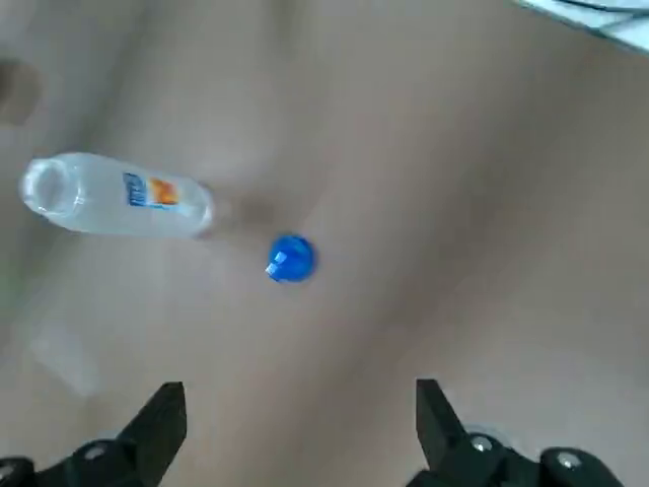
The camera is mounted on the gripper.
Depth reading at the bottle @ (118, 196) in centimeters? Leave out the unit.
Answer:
44.1
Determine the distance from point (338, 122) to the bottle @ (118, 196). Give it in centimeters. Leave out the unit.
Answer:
30.3
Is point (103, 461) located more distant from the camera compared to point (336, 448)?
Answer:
No.
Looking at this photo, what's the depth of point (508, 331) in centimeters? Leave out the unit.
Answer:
49.0
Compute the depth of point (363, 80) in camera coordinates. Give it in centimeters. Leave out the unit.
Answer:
54.9
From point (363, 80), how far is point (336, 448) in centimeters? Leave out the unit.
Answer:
52.0
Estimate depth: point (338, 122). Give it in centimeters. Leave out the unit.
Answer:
55.9
